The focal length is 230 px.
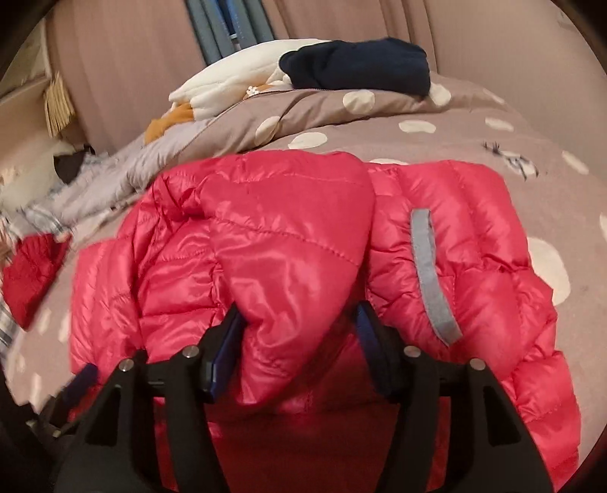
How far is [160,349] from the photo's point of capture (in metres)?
0.100

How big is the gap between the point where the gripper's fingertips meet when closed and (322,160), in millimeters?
89

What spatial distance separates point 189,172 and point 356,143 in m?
0.244

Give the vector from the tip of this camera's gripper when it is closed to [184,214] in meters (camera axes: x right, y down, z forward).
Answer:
(-0.086, -0.060, 0.019)

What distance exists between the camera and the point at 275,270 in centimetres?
9.2

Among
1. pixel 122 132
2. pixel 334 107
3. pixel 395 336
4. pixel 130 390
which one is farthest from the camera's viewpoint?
pixel 122 132

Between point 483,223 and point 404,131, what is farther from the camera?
point 404,131

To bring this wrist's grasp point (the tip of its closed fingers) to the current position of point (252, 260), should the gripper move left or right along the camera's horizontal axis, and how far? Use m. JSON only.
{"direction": "left", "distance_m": 0.023}

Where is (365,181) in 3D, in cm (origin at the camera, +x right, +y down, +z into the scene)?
(3.3, -3.7, 12.2)

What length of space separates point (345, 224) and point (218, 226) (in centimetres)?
6.1

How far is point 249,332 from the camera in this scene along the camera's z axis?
91 mm

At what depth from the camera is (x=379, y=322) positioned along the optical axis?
88mm

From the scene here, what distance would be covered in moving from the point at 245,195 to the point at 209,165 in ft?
0.212

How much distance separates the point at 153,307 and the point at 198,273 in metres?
0.039

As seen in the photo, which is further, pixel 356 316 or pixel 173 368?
pixel 356 316

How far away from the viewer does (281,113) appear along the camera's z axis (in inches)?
14.28

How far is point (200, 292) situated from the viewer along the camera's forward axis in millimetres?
114

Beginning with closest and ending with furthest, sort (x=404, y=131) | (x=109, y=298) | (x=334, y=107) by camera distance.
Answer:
(x=109, y=298), (x=404, y=131), (x=334, y=107)

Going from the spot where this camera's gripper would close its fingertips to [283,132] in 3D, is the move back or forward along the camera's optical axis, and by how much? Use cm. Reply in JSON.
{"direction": "forward", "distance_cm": 25.1}

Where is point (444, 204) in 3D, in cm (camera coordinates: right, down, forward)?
(8.3, -2.5, 11.8)

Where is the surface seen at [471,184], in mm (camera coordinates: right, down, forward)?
(107, -41, 117)

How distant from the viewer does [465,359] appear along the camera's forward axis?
76 mm

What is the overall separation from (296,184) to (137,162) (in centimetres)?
52.8

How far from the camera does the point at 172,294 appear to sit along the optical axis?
0.116 m

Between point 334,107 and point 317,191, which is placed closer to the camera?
point 317,191

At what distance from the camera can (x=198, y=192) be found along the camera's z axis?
138 millimetres

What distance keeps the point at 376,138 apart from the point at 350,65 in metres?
0.201
